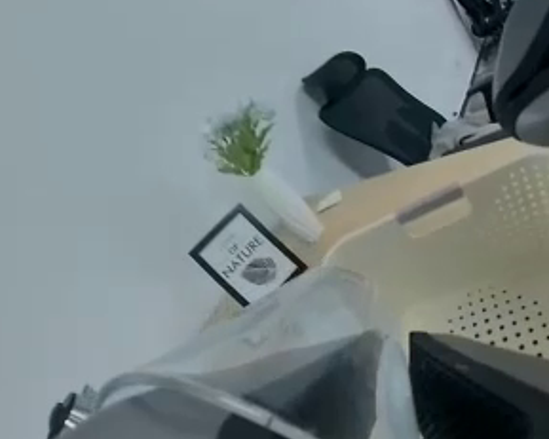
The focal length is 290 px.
**Question:** What's the camera depth reading for pixel <126, 280>?
**Answer:** 81.9 cm

**Question:** Which is nearer to the camera, would you say: pixel <132, 202> or pixel <515, 57>?
**Answer:** pixel <515, 57>

**Question:** What's the z-distance of pixel <158, 54> from the camera?
**Answer:** 89.7 cm

